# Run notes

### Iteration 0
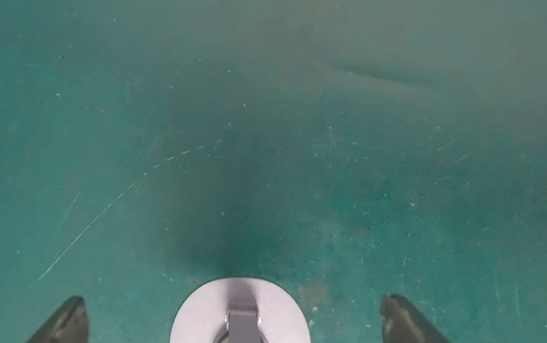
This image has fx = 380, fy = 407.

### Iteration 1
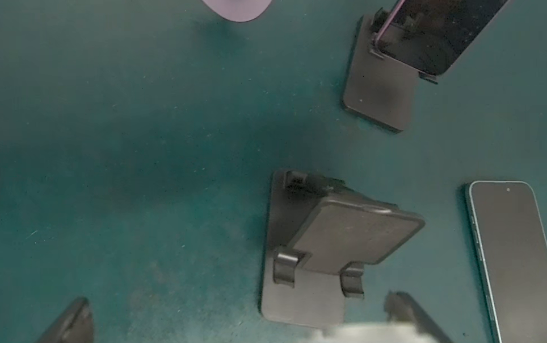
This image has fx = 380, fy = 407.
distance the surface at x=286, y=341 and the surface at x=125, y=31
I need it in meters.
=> 0.291 meters
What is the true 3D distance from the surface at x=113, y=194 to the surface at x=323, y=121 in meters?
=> 0.204 meters
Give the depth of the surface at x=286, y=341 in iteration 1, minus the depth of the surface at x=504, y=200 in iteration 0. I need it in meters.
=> 0.072 meters
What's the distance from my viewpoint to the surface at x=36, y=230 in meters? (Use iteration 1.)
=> 0.294 meters
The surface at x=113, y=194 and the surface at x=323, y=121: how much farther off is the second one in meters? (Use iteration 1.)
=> 0.066 meters
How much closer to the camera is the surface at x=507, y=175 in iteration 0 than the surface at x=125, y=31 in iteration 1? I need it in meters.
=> 0.079 meters
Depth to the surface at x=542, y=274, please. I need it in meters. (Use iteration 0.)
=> 0.261 meters
